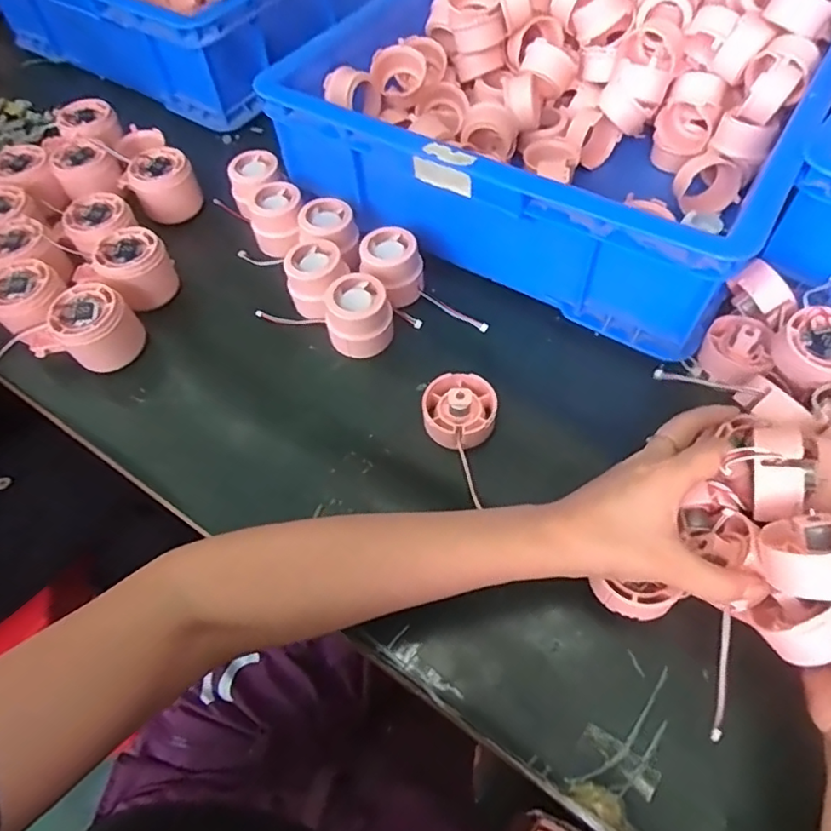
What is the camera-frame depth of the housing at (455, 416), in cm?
45.1
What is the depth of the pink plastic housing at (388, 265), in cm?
51.7
